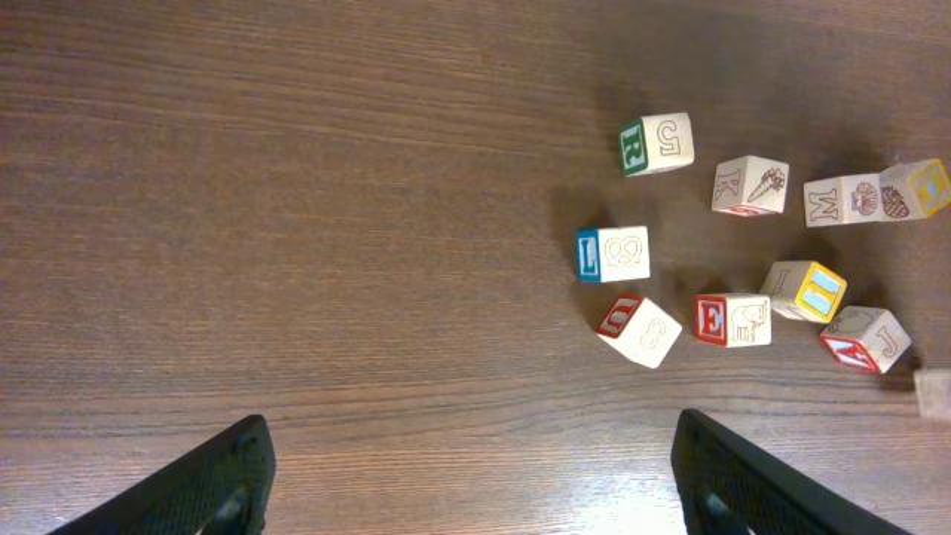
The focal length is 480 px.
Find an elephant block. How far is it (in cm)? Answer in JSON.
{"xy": [734, 326], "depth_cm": 28.6}
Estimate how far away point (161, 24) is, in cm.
25.2
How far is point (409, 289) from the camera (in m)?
0.278
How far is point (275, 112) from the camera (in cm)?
26.3
